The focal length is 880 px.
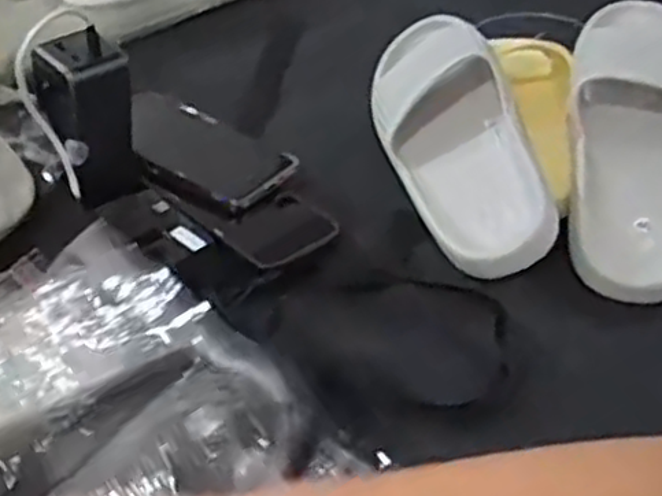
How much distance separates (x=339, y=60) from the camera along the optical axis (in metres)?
0.831

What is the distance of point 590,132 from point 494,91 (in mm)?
80

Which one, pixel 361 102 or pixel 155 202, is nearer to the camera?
pixel 155 202

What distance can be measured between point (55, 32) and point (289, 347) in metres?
0.254

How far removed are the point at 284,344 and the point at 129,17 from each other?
1.440 ft

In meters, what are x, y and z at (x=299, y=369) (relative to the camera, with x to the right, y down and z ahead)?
(-0.021, 0.077, 0.563)

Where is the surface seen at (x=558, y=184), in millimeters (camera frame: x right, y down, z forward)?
(171, -49, 702)

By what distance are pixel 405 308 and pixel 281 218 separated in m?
0.108

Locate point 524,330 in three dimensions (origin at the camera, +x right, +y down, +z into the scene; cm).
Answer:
(12.5, 5.4, 60.3)

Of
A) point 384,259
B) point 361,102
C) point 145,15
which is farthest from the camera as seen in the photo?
point 145,15

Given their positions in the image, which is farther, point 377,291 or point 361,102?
point 361,102

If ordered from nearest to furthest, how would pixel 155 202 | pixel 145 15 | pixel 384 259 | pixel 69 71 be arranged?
pixel 69 71
pixel 155 202
pixel 384 259
pixel 145 15

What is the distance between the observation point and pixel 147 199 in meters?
0.613

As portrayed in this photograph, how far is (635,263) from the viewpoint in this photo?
0.651 meters

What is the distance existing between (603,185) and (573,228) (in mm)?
41

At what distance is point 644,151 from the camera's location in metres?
0.683

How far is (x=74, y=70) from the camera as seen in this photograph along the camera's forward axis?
0.555 meters

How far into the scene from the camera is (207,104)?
0.780 m

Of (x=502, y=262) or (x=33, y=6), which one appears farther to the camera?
(x=33, y=6)

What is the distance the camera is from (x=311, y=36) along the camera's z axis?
878mm

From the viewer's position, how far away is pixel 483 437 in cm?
53.3

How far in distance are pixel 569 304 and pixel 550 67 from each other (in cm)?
26.0

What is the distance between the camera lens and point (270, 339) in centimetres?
56.4
